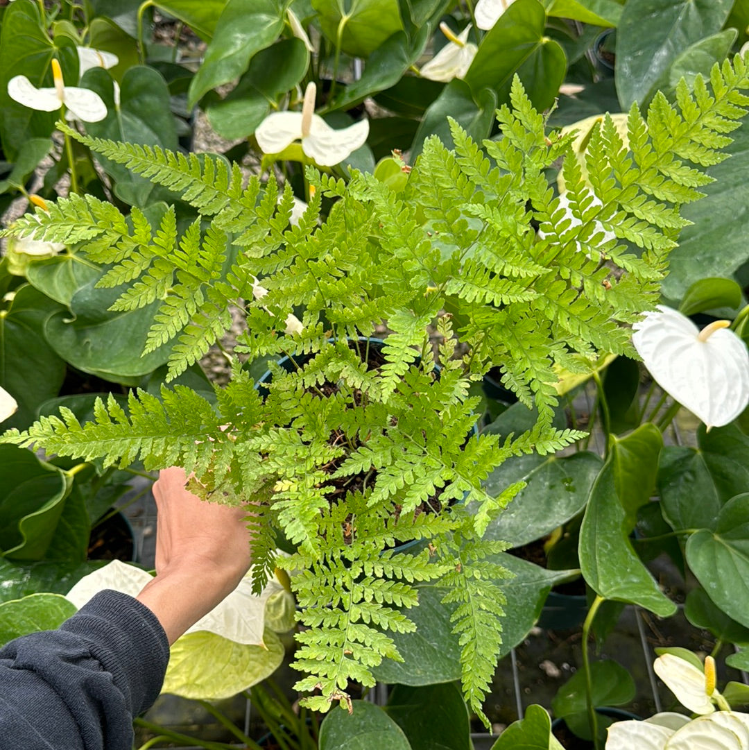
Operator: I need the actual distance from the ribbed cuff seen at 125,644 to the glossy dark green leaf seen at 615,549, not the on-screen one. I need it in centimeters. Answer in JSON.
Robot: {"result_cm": 41.7}
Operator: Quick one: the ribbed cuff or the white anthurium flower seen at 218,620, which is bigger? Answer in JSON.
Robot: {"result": "white anthurium flower"}
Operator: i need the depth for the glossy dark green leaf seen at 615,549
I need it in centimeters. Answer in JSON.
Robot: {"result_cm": 96.7}
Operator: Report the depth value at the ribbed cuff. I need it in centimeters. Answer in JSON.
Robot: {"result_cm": 78.1}
